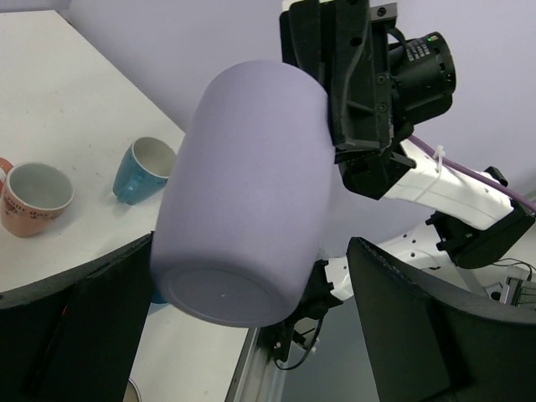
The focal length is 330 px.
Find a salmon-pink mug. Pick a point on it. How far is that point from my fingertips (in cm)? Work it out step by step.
Where the fingertips would meet: pixel (253, 242), depth ≈ 14.9 cm
Salmon-pink mug: pixel (38, 192), depth ≈ 41.2 cm
Forward = object depth − fingertip depth = 41.2 − 14.9 = 26.3 cm
Right of the fingertips ≈ -28.5 cm
Down from the fingertips ≈ -3.2 cm
Distance = √(forward² + right² + down²) = √(26.3² + (-28.5)² + (-3.2)²) = 38.9 cm
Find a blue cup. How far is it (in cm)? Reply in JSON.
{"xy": [132, 176], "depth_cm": 49.0}
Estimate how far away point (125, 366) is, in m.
0.11
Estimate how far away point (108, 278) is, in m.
0.10
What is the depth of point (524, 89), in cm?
61.0
